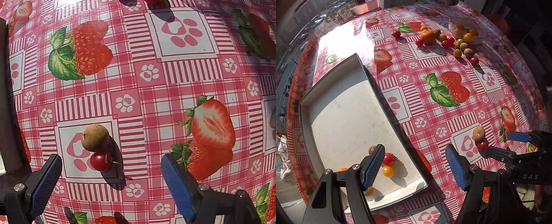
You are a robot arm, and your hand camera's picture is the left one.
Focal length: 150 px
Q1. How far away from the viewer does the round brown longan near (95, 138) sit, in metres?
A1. 0.133 m.

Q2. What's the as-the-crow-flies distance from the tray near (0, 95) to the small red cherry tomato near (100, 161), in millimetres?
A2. 176 mm.

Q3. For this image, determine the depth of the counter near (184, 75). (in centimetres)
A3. 15.4 cm.

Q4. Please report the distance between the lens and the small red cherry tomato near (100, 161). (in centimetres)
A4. 13.6 cm.

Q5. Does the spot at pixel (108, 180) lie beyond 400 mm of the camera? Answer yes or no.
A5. No.

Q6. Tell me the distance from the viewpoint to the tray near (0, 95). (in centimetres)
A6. 15.1 cm.

